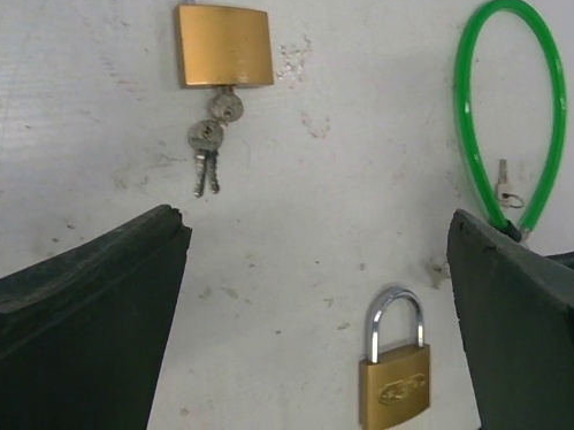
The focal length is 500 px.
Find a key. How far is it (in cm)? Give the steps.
Pixel: (205, 136)
Edge pixels: (203, 121), (212, 191)
Size in pixels = sqrt((212 - 203)^2 + (191 - 121)^2) = 71 px
Actual size: about 4.2 cm
Distance = focal length * actual size / size in pixels = 500 * 4.2 / 71 = 29.6 cm
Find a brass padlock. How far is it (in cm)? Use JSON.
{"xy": [395, 371], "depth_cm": 37.3}
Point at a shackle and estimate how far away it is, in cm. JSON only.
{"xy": [395, 292], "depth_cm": 38.9}
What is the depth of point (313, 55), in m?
0.343
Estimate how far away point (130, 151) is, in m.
0.269
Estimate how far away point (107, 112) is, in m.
0.261
